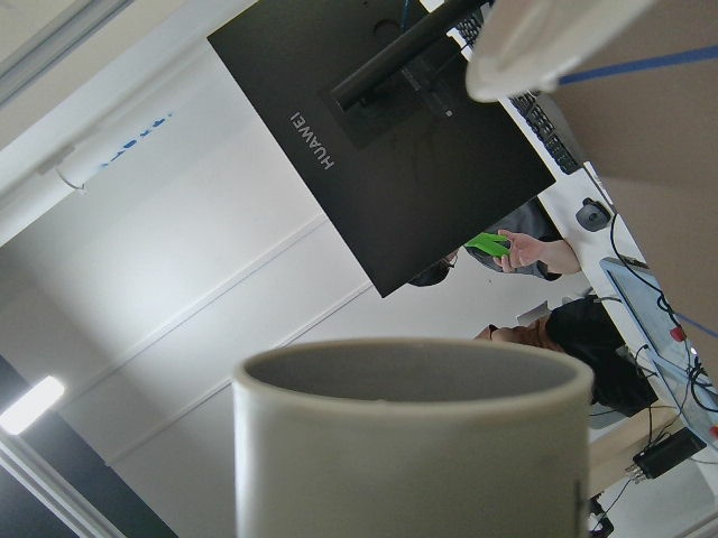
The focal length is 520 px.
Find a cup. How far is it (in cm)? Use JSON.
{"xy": [395, 437], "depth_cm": 8.9}
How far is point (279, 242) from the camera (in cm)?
266.0
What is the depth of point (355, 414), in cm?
9.0
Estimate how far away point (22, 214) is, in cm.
207.2
